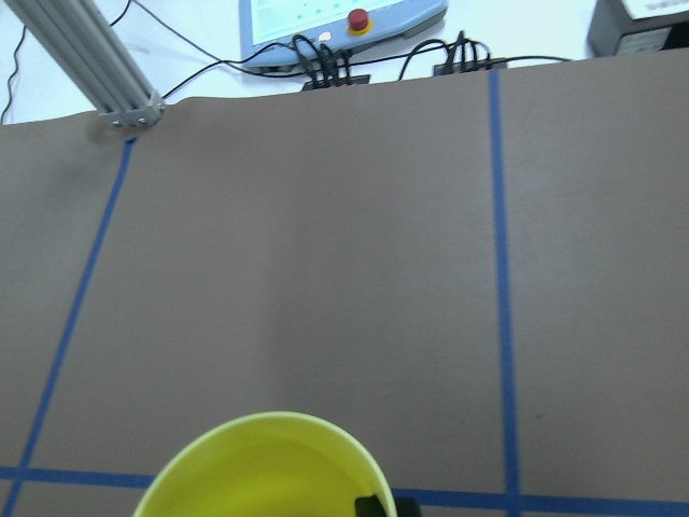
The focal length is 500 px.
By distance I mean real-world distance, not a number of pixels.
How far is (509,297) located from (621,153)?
187 millimetres

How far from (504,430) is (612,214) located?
0.707 feet

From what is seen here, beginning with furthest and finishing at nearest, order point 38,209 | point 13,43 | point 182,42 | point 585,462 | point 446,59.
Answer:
point 13,43
point 182,42
point 446,59
point 38,209
point 585,462

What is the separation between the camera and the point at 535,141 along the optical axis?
48.9 cm

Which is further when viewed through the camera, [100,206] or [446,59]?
[446,59]

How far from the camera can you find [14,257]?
0.52 metres

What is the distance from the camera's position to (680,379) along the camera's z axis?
1.200 feet

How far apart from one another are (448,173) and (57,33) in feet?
1.30

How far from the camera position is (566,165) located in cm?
47.1

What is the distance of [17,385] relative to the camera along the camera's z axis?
1.467 ft

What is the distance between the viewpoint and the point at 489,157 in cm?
48.9

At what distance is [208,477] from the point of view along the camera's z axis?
0.18 metres

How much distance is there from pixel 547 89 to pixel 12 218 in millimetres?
595

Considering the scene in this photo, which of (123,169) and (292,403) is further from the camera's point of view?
(123,169)

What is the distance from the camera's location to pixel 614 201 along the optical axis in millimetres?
445

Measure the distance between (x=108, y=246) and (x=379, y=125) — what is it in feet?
1.01

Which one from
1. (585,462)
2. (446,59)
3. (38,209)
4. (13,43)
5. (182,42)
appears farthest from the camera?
(13,43)

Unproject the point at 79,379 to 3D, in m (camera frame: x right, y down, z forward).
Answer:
(-0.236, 0.109, 0.441)

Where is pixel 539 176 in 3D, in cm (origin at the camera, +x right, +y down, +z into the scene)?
(18.5, -7.6, 47.0)

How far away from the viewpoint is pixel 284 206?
1.635ft

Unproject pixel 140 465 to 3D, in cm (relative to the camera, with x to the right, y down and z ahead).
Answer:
(-16.3, 16.7, 39.6)

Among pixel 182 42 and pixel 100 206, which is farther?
pixel 182 42

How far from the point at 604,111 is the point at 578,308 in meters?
0.22
